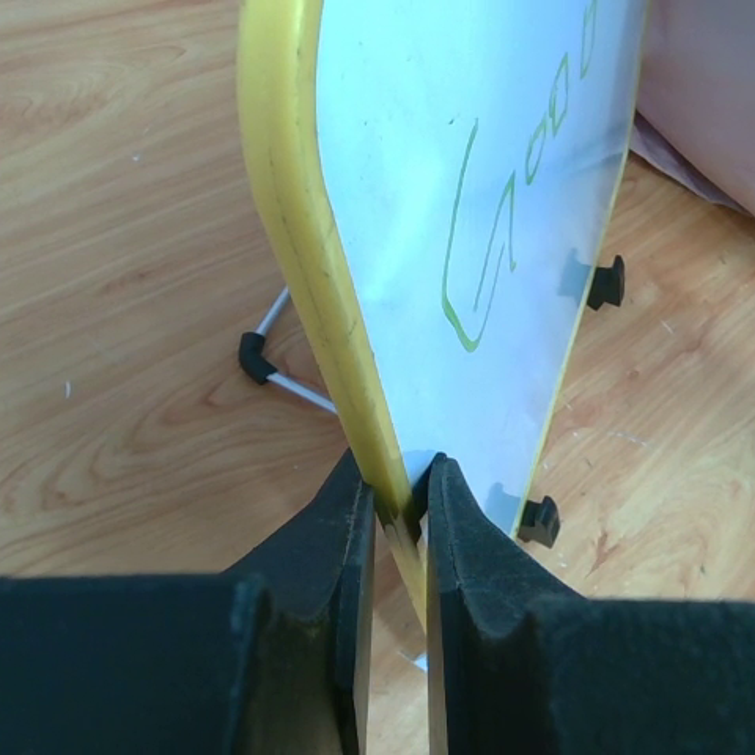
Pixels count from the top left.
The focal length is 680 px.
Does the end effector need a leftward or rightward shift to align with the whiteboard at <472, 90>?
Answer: Confirmed: right.
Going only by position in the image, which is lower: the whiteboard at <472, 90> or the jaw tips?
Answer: The jaw tips are lower in the image.
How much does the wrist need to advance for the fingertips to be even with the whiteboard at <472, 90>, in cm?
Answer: About 3.7 centimeters, forward only.
